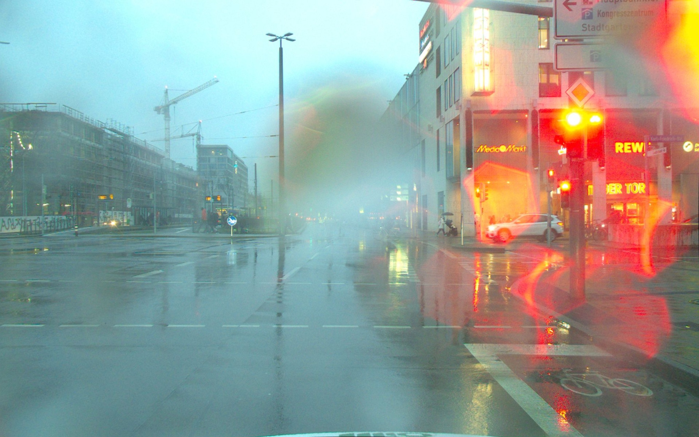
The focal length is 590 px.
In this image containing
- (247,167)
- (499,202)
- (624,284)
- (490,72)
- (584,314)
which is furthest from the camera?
(499,202)

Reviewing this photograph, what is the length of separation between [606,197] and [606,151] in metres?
3.35

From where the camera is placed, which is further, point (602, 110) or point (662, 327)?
point (602, 110)

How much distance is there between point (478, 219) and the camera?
48.0 metres

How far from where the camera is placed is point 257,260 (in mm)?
39475

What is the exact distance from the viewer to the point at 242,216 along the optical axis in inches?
1552

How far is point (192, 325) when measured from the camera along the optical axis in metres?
8.02

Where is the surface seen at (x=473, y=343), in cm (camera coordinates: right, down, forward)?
(142, 147, 705)

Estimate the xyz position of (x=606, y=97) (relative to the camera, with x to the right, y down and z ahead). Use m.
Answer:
(19.43, -8.63, 45.39)

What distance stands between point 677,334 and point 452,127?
42.5 meters

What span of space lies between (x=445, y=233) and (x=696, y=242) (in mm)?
32916

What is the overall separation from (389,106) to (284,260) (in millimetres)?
22362

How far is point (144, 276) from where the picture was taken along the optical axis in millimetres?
13780

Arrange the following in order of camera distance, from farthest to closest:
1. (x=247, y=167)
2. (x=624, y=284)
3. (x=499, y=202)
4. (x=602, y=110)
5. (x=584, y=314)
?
1. (x=499, y=202)
2. (x=602, y=110)
3. (x=247, y=167)
4. (x=624, y=284)
5. (x=584, y=314)

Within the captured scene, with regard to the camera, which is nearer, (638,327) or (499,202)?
(638,327)

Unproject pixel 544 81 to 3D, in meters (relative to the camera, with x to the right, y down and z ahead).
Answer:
(3.51, -2.36, 10.90)

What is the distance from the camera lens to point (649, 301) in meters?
10.2

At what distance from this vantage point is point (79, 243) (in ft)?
136

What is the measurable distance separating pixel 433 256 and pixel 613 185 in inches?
673

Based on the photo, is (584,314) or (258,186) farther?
(258,186)

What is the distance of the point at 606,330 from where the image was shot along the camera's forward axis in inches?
311

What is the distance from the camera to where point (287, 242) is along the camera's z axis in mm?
47354

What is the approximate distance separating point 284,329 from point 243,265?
106ft
